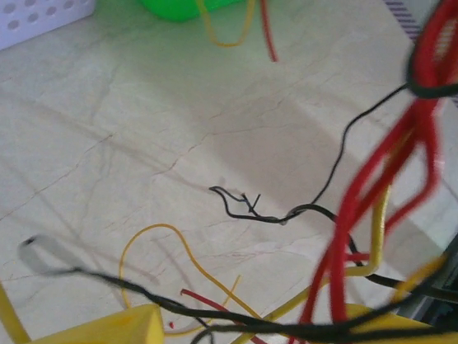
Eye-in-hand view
Input: To tow the white basket located at [15, 21] further from the centre of the photo, which side of it should the rope be tied to, right or left?
Output: Left
Input: To set a cup down as far from the white basket located at [15, 21] as possible, which side of the image should it go on, right or left?
Output: Right
